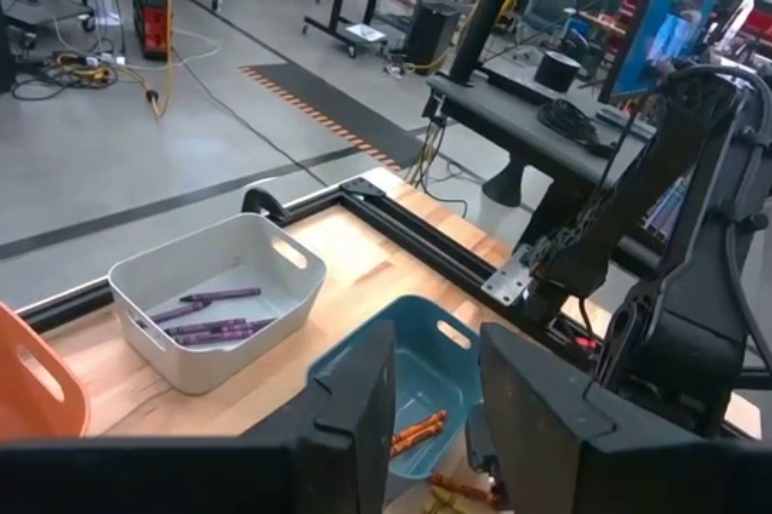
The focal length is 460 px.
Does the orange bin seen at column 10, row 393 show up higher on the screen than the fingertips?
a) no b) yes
a
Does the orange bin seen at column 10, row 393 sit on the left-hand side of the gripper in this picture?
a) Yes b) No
a
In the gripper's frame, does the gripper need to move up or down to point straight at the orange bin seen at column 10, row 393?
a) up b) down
b
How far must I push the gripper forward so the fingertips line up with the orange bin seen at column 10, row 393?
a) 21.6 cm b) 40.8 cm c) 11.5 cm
a
